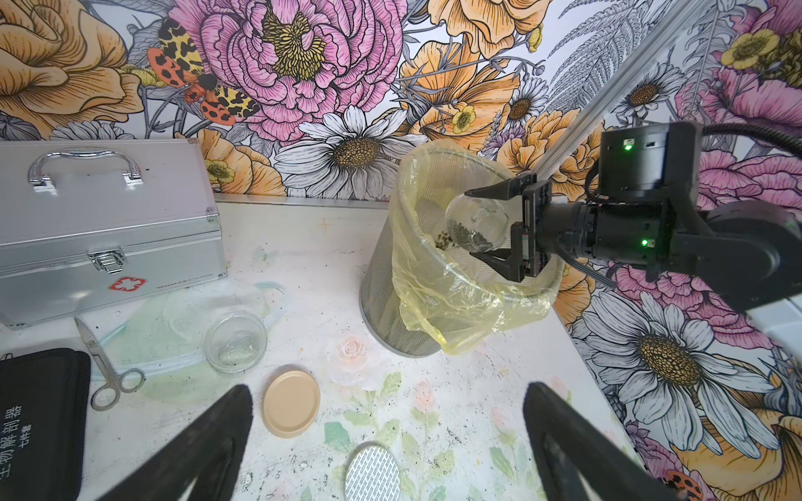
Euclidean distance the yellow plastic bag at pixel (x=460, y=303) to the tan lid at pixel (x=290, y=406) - 291 millimetres
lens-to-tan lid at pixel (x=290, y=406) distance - 412 millimetres
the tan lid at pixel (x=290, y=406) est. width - 78 millimetres
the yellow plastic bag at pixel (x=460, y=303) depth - 322 millimetres
